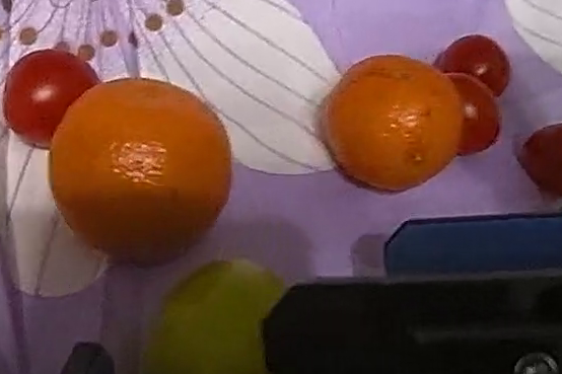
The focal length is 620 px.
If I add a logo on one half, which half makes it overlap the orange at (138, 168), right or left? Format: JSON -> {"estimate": "left"}
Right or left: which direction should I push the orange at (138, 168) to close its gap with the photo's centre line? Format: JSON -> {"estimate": "right"}
